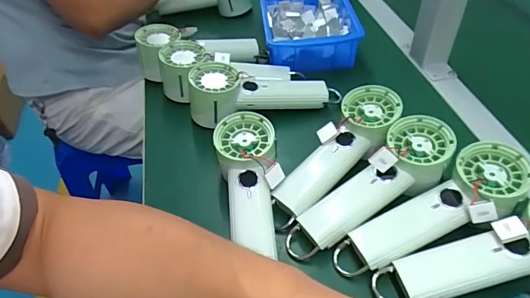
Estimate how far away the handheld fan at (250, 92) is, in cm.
48.9
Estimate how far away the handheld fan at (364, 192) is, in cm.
37.2
